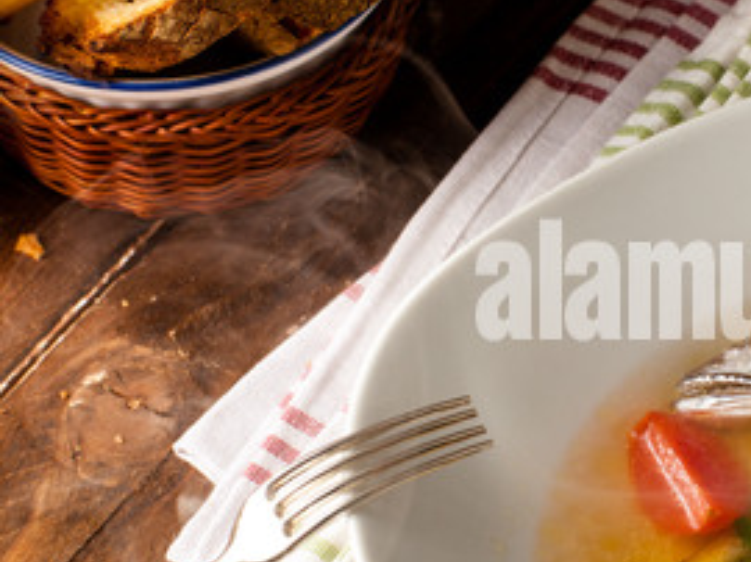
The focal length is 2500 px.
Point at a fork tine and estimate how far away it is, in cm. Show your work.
Location: (382, 479)
Endpoints: (285, 524), (485, 432)
Size in pixels = sqrt((485 - 285)**2 + (524 - 432)**2) = 220 px
Actual size ~ 4.9 cm
Distance = focal length * actual size / size in pixels = 2500 * 4.9 / 220 = 55.7 cm
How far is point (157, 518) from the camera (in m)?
0.609
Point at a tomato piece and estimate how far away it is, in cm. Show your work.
Location: (685, 474)
Endpoints: (638, 424), (730, 524)
Size in pixels = sqrt((730 - 638)**2 + (524 - 424)**2) = 136 px
Actual size ~ 3.2 cm
Distance = focal length * actual size / size in pixels = 2500 * 3.2 / 136 = 58.8 cm
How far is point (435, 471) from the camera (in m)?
0.563
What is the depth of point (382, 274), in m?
0.636
